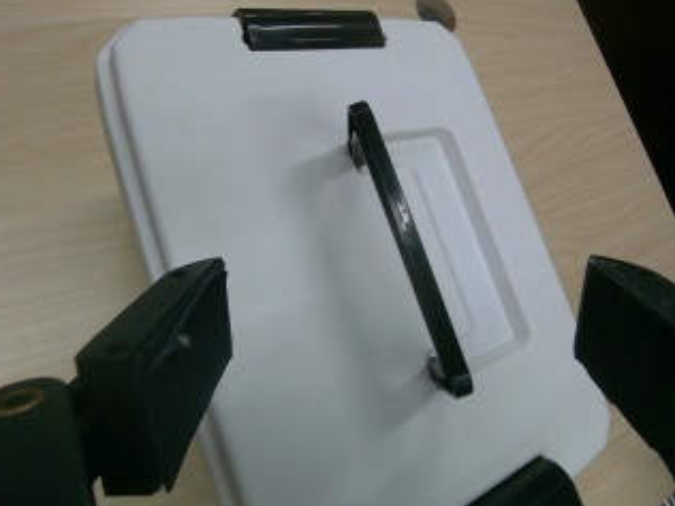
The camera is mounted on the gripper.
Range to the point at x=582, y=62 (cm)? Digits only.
54

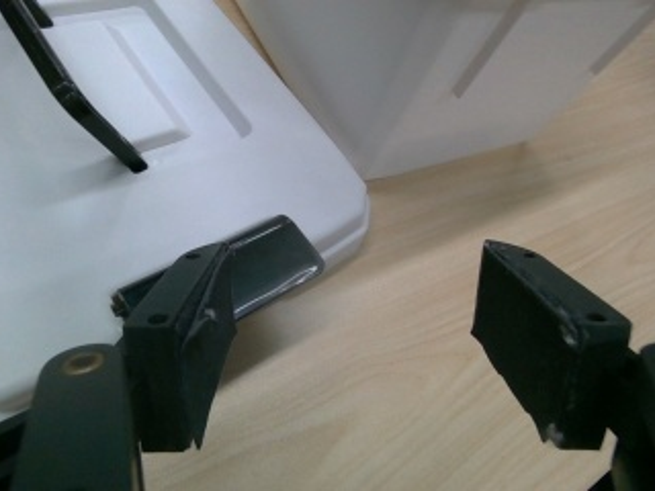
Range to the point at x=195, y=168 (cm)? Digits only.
18

